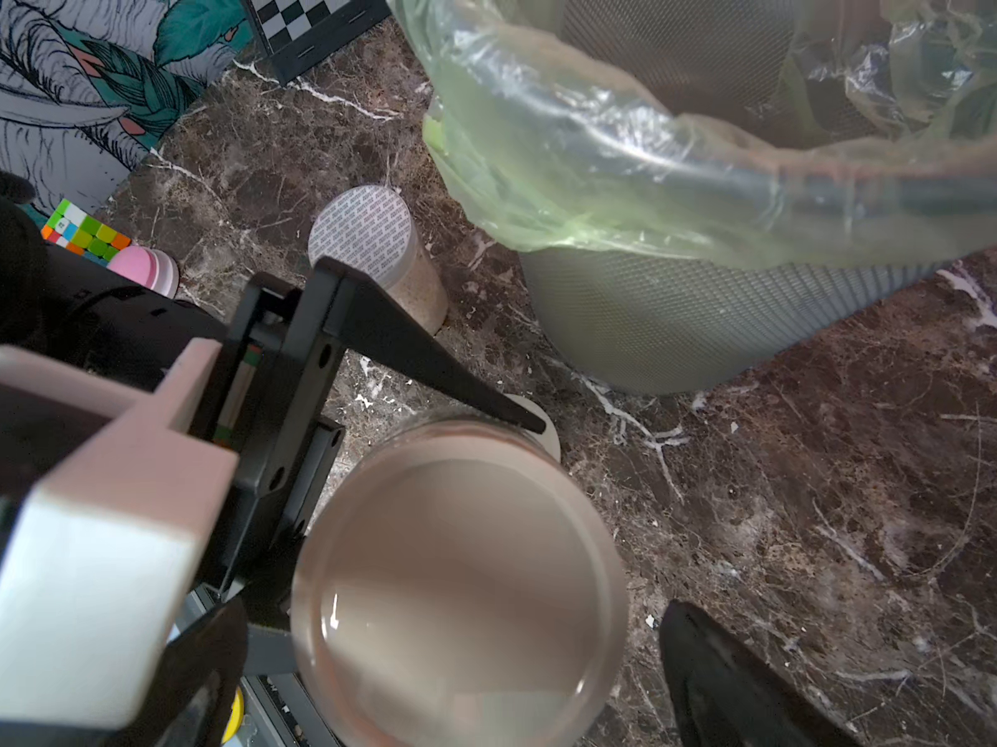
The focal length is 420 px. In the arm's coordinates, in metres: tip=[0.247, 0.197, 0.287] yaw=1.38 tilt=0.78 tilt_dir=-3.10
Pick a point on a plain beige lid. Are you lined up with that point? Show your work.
Plain beige lid: at (460, 582)
Where the gripper would land if lowered vertically: (460, 613)
Offset right in the image ≈ 0.001 m
Offset up in the image ≈ 0.006 m
Image right, in the arm's axes = (cos(yaw), sin(yaw)) = (cos(1.38), sin(1.38)) = (0.190, 0.982)
Image up, in the arm's axes = (-sin(yaw), cos(yaw)) = (-0.982, 0.190)
Move = offset right × image right + offset up × image up = 0.001 × (0.190, 0.982) + 0.006 × (-0.982, 0.190) = (-0.006, 0.002) m
Target = tip + move = (0.247, 0.197) + (-0.006, 0.002) = (0.241, 0.199) m
Length of the move = √((-0.006)² + 0.002²) = 0.006 m
Lined up (within 0.02 m)? 0.006 < 0.02, so yes
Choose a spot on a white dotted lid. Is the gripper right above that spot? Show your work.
White dotted lid: at (366, 235)
Where the gripper would land if lowered vertically: (460, 613)
Offset right in the image ≈ -0.098 m
Offset up in the image ≈ 0.209 m
Image right, in the arm's axes = (cos(yaw), sin(yaw)) = (cos(1.38), sin(1.38)) = (0.190, 0.982)
Image up, in the arm's axes = (-sin(yaw), cos(yaw)) = (-0.982, 0.190)
Move = offset right × image right + offset up × image up = -0.098 × (0.190, 0.982) + 0.209 × (-0.982, 0.190) = (-0.224, -0.057) m
Target = tip + move = (0.247, 0.197) + (-0.224, -0.057) = (0.023, 0.140) m
Length of the move = √((-0.224)² + (-0.057)²) = 0.231 m
Lined up (within 0.02 m)? 0.231 ≥ 0.02, so no
